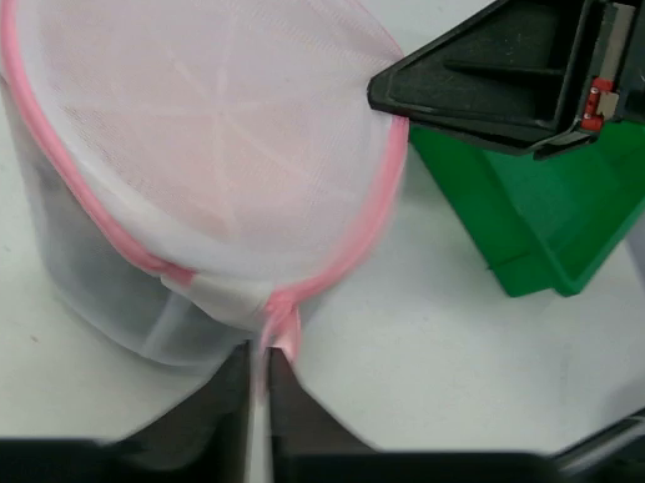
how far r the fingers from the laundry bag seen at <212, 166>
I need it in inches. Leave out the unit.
2.6
